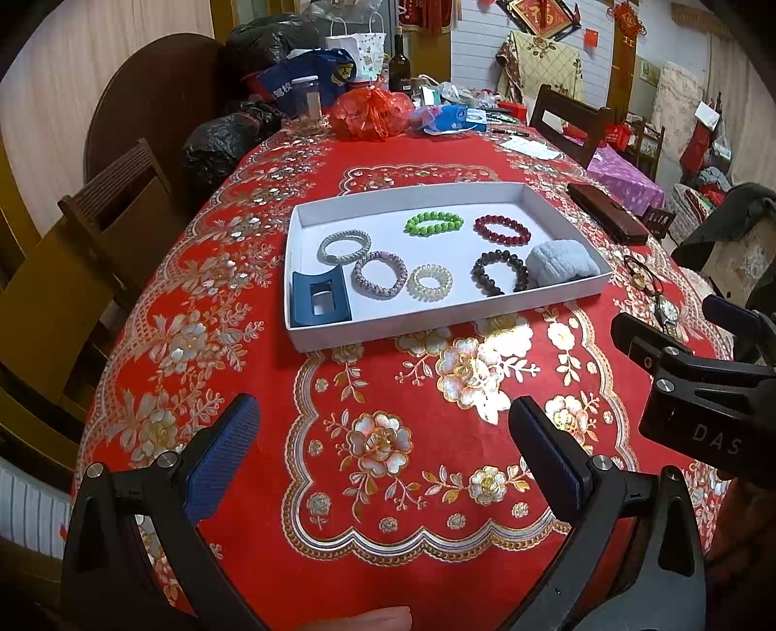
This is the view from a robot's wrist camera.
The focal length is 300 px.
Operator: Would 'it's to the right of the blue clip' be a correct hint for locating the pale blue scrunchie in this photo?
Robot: yes
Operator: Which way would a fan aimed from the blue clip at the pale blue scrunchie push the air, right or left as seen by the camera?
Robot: right
